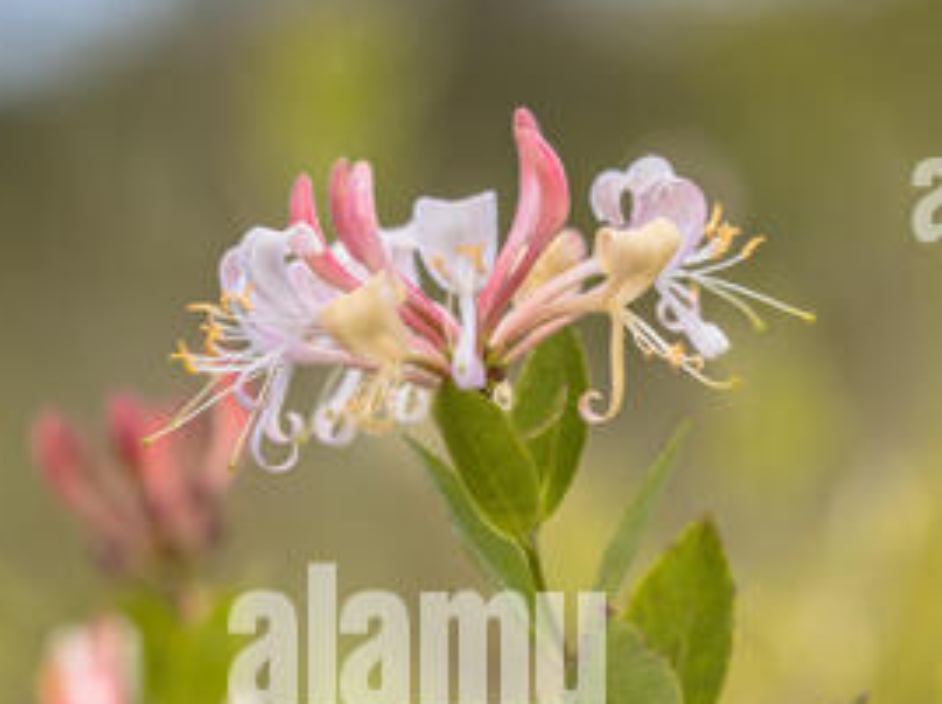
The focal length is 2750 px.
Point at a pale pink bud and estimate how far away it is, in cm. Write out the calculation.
Pixel: (530, 215)
Endpoints: (488, 327), (534, 117)
Apparent size = √((534 − 488)² + (327 − 117)²) = 215 px
Actual size ≈ 3.1 cm
Distance = focal length × actual size / apparent size = 2750 × 3.1 / 215 = 39.7 cm
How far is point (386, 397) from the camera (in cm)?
40.0
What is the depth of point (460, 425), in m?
0.381
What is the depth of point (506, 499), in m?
0.381
